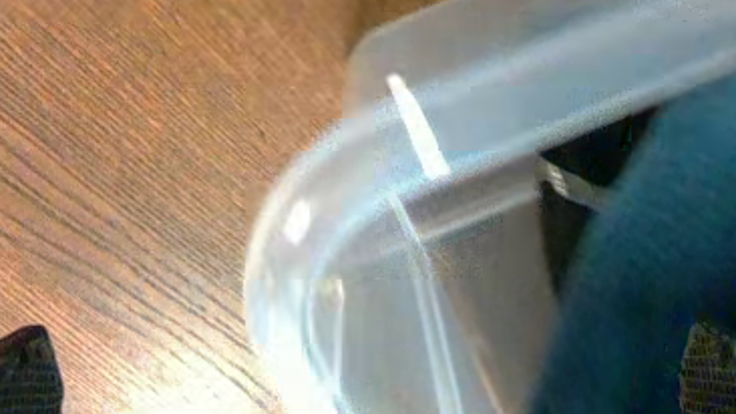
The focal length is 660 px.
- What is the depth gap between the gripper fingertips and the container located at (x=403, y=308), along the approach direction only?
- 12 centimetres forward.
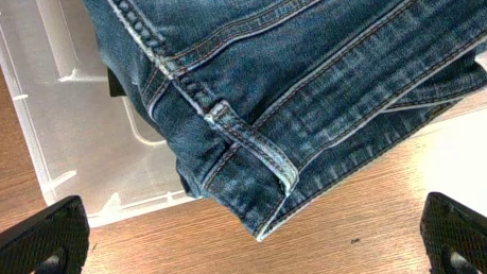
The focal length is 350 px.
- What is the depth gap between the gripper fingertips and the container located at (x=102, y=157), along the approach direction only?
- 14 centimetres forward.
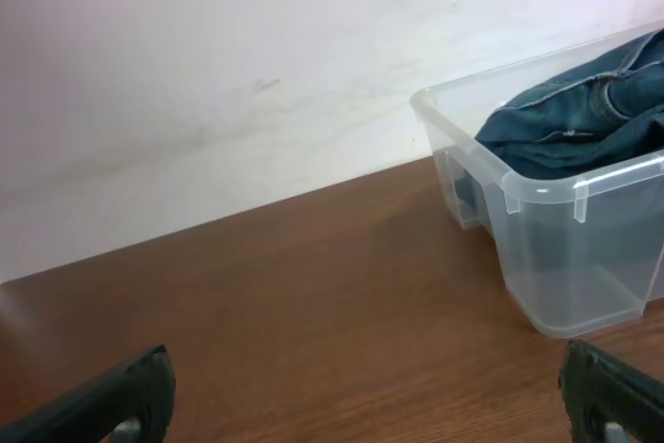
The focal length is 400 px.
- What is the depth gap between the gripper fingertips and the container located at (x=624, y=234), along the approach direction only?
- 14 centimetres forward.
